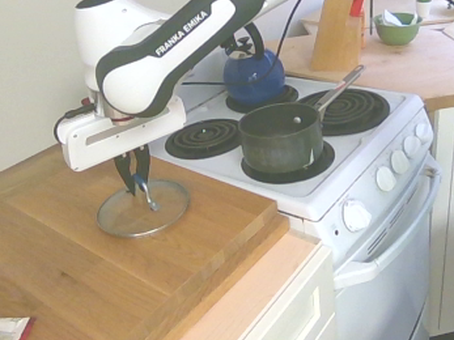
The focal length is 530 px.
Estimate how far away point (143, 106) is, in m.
0.663
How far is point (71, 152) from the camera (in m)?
0.785
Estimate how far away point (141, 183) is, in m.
0.906
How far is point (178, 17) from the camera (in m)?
0.619
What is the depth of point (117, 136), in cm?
82.5
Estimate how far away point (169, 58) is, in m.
0.636
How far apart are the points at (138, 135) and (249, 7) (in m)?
0.352
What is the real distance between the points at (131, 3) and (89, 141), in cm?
22.4
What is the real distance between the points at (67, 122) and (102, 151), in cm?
7.2
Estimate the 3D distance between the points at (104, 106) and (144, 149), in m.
0.126
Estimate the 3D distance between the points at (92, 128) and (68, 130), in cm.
3.3
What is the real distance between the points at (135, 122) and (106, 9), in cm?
20.1
